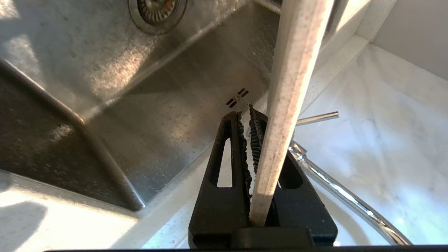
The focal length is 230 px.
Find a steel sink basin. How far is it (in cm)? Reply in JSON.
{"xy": [120, 95], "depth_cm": 42.3}
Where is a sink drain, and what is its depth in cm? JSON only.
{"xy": [156, 14], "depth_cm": 39.0}
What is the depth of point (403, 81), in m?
0.540
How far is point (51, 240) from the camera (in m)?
0.205
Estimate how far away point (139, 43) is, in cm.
39.8
